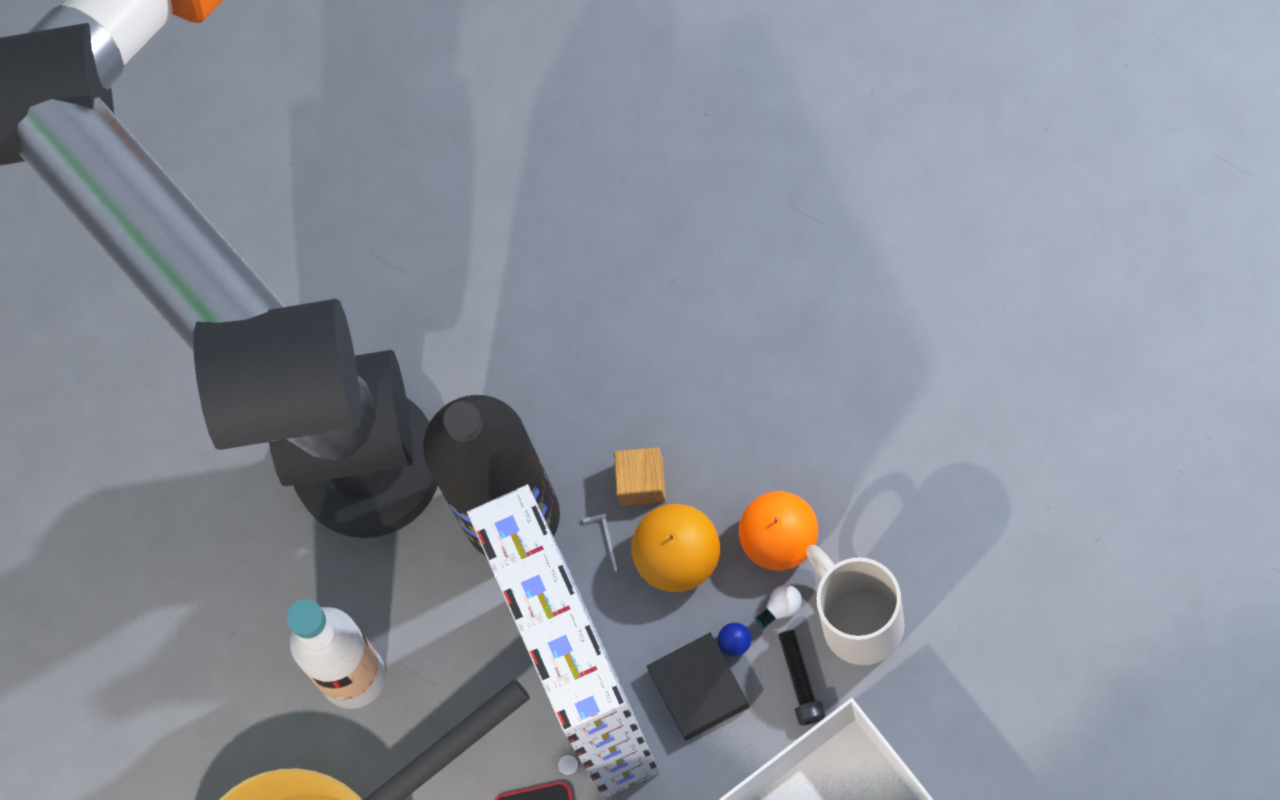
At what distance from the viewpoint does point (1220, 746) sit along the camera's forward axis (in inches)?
128.21

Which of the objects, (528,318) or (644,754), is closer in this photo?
(644,754)

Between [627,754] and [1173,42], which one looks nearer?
[627,754]

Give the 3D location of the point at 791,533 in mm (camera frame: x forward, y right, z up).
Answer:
(3284, 132, -116)

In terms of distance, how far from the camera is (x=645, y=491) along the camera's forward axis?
3.33 metres

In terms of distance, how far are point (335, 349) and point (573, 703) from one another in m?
0.36

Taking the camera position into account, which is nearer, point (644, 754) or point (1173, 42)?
point (644, 754)

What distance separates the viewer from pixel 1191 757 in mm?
3256

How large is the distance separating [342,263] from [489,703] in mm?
482

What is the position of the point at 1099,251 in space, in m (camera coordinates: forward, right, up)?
(3.394, 0.414, 0.134)

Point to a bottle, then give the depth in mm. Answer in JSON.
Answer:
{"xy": [335, 654], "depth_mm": 3191}

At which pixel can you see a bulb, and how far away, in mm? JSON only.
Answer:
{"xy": [780, 605], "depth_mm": 3304}

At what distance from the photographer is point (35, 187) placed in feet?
11.53

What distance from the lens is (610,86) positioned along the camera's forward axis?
3485mm

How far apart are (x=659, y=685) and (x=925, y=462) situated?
0.31 metres

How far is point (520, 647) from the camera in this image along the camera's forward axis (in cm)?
334.3

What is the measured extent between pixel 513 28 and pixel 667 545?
1.788ft

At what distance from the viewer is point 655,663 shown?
10.839 feet

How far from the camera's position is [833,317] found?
3.40m
